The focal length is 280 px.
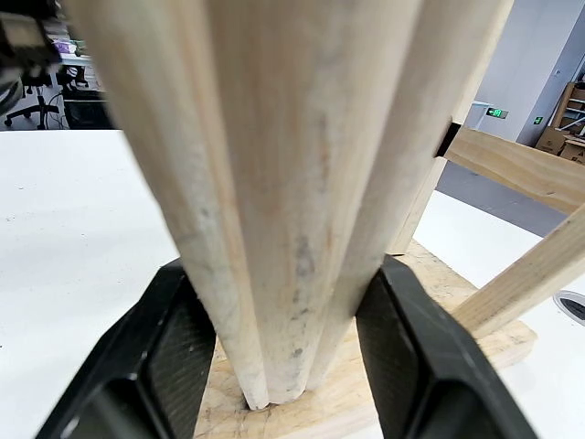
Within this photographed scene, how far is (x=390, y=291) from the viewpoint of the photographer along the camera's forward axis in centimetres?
7.0

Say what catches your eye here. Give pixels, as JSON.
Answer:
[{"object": "leg", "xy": [292, 182]}]

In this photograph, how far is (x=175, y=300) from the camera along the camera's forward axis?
0.218 ft

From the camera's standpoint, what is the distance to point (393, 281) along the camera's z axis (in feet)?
0.237
